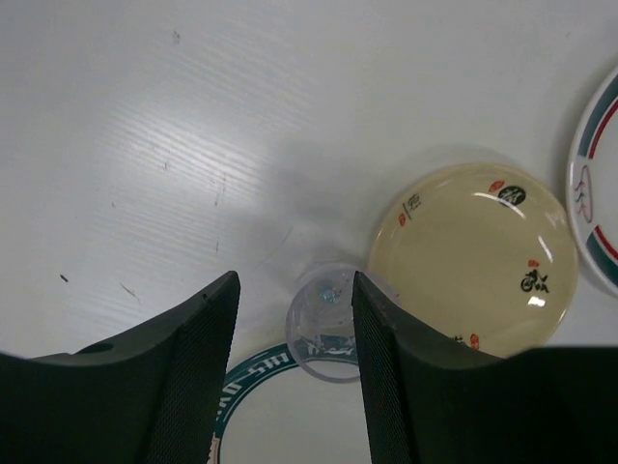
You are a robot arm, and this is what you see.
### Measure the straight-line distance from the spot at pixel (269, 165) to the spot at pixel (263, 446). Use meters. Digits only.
0.204

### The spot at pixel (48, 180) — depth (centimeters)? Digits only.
24.5

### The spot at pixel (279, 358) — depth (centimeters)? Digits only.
25.8

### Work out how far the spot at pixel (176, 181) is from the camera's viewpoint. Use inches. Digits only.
9.9

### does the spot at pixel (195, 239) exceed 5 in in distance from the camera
yes

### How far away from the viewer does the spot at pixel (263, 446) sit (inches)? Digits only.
11.0

